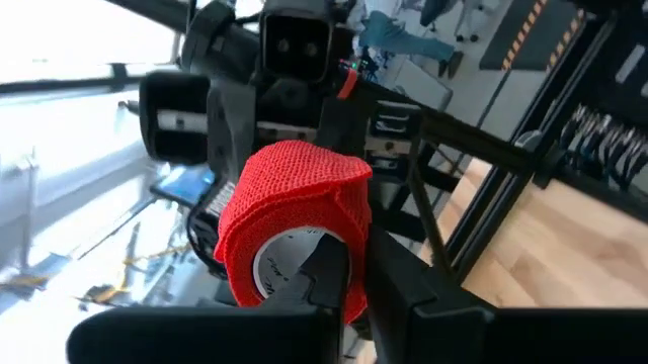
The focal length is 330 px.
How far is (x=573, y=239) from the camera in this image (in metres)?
0.391

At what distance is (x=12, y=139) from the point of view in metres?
2.351

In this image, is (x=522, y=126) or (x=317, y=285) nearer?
(x=317, y=285)

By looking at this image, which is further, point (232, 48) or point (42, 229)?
point (42, 229)

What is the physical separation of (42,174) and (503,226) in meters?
3.494

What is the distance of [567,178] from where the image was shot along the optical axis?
1.423 ft

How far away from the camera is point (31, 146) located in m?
2.531

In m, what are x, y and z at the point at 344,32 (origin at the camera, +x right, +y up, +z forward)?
(0.012, 0.100, 0.213)

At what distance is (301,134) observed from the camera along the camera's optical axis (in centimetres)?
22.5

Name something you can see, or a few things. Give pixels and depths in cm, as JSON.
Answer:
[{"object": "roll", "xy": [294, 218], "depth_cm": 9.3}]

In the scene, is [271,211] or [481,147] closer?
[271,211]

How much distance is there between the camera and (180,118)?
0.710ft

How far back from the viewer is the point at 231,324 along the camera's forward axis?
1.37 inches

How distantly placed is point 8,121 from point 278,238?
3.124 m

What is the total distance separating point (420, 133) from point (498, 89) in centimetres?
239.9

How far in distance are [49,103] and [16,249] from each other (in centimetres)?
207.5

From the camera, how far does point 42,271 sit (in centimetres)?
300.5

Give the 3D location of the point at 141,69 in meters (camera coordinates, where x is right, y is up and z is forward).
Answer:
(-1.254, 0.786, 2.197)
